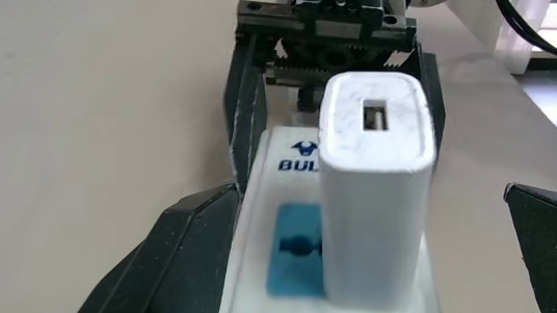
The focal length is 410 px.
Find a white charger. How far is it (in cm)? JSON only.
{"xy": [377, 150], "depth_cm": 8.7}
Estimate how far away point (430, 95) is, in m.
0.171
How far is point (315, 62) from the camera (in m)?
0.196
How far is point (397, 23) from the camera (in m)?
0.182
